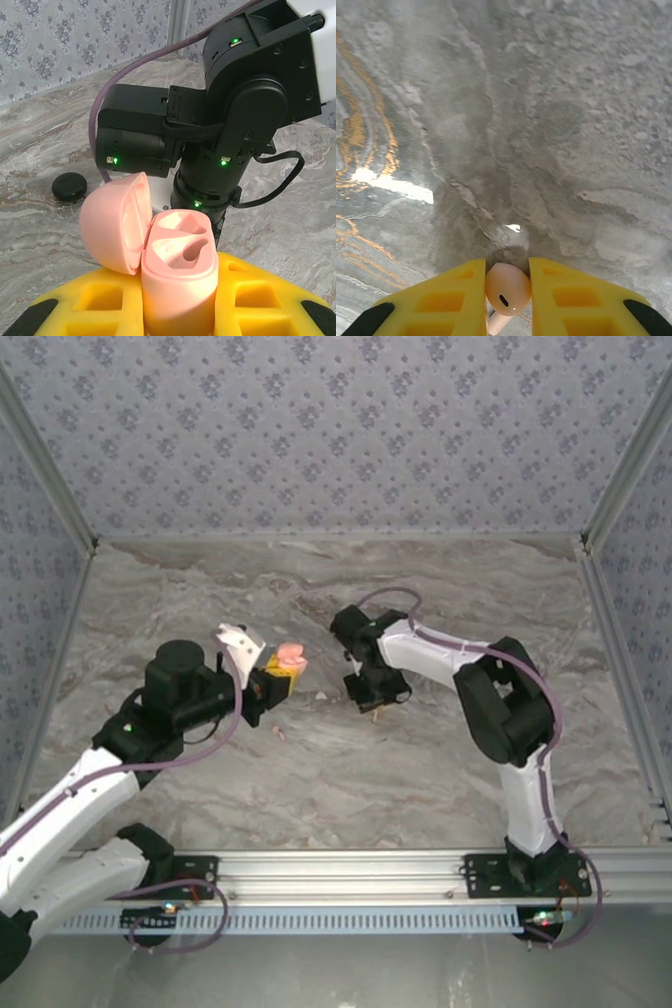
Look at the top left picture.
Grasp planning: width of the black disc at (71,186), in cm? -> Approximately 4.9 centimetres.
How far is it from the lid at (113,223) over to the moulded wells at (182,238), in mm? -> Roughly 22 millimetres.
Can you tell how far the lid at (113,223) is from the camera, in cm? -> It's roughly 6.5 centimetres from the lens.
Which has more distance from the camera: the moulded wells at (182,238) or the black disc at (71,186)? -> The black disc is further.
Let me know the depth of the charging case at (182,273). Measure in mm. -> It's 64 millimetres away.
